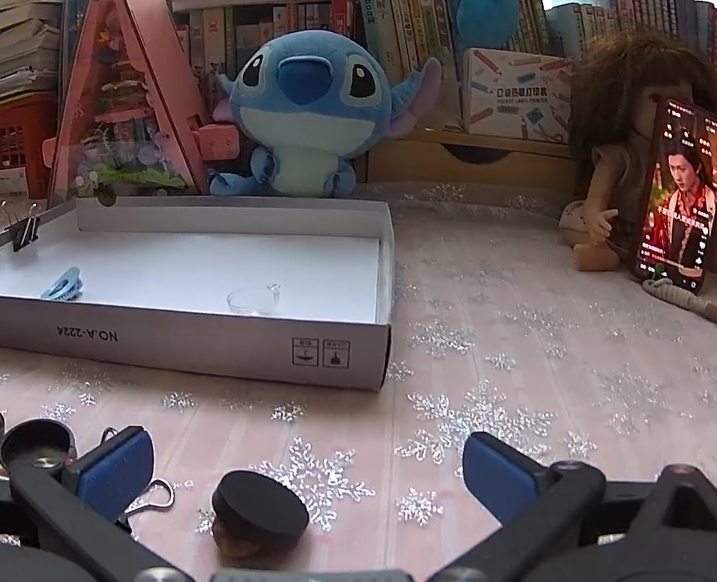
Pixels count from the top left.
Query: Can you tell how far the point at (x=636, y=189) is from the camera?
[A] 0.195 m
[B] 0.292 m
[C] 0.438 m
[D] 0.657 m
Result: [C] 0.438 m
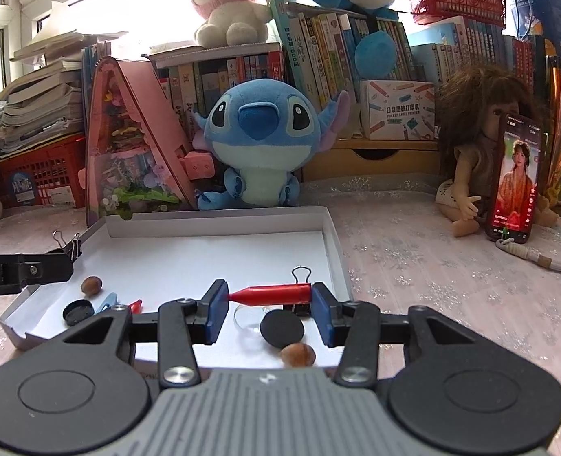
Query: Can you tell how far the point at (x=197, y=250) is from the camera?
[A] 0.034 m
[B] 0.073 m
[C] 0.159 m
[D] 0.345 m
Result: [D] 0.345 m
